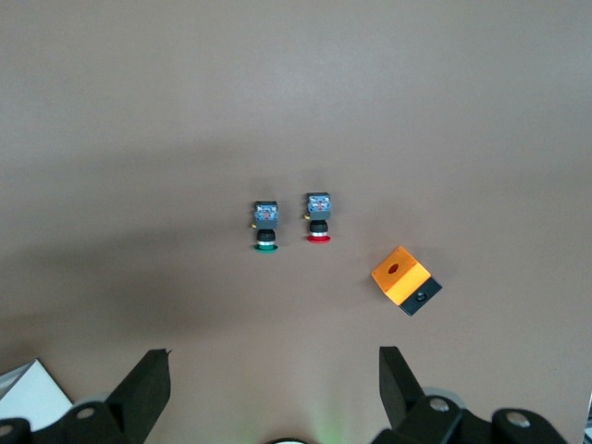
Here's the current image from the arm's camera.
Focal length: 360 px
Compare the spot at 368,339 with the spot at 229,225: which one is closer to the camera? The spot at 229,225.
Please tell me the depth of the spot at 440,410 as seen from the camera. 0.101 m.
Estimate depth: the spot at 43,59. 0.479 m.
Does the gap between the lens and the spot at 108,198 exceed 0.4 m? Yes.
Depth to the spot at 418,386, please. 0.118 m.
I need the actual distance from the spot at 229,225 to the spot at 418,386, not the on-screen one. 0.485 m.
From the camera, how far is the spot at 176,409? 0.671 m.
